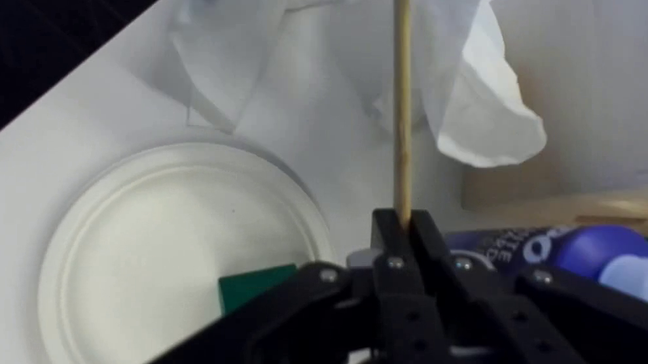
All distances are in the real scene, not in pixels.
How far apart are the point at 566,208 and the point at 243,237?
0.577 ft

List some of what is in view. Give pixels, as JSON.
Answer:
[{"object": "thin wooden chopstick", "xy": [402, 97]}]

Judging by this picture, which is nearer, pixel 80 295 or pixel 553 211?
pixel 80 295

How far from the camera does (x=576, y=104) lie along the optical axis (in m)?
0.259

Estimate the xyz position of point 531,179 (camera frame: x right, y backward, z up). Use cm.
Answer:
(11.6, -27.2, 0.1)

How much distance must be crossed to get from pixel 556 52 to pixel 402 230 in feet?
0.633

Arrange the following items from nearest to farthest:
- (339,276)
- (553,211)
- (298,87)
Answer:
(339,276)
(553,211)
(298,87)

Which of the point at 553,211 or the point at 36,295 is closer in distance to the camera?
the point at 36,295

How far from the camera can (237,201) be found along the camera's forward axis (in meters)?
0.276

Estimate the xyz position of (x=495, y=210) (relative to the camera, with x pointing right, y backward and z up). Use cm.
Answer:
(10.7, -30.3, -1.8)

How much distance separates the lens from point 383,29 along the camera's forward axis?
330mm

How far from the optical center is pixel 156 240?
0.260m

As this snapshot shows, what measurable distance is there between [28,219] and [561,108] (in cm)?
28.9

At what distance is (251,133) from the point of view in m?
0.289

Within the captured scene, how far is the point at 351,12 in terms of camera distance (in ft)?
1.061

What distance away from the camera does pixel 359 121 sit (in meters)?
0.315

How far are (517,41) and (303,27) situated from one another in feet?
0.455

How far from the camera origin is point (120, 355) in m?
0.248
